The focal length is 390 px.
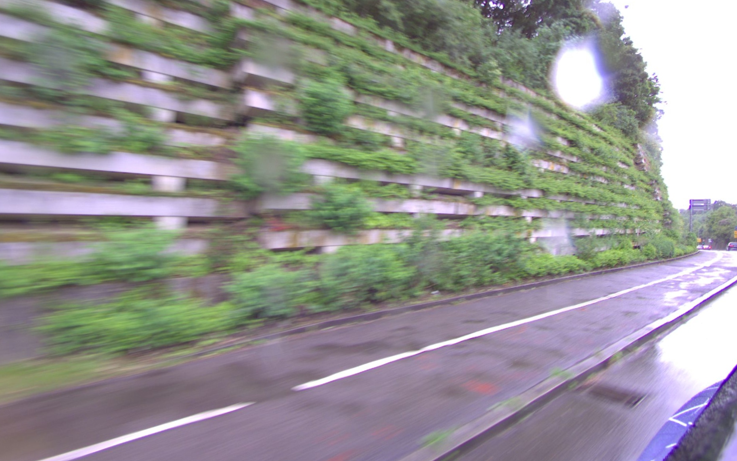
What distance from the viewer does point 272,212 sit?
6334mm

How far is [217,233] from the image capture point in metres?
5.65

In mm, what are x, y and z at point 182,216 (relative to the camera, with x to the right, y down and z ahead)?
(-2747, -198, 5787)

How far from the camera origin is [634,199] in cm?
1845

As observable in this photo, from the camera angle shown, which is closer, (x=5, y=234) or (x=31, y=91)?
(x=5, y=234)

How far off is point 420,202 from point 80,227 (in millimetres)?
5834

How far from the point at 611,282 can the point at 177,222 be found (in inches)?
385

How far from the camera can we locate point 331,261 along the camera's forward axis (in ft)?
18.4

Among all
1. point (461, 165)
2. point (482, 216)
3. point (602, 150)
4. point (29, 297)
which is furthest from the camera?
point (602, 150)

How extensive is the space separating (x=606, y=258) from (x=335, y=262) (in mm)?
10859

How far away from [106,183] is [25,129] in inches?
42.3

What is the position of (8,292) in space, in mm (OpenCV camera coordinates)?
(-3528, 590, 3842)

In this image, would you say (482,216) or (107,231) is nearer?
(107,231)

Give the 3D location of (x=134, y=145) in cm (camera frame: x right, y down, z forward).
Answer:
(-328, -114, 546)

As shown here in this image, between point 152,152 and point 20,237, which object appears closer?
point 20,237

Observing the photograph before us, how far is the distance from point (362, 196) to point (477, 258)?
9.82 feet

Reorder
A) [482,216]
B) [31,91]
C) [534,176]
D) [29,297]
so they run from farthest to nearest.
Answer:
[534,176], [482,216], [31,91], [29,297]

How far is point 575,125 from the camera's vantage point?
16961 millimetres

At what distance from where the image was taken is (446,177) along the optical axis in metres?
9.11

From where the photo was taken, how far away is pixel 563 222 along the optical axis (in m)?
12.5

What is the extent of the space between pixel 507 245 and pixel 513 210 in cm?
246

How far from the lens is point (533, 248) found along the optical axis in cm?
1093

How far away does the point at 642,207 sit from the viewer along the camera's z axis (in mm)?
20823
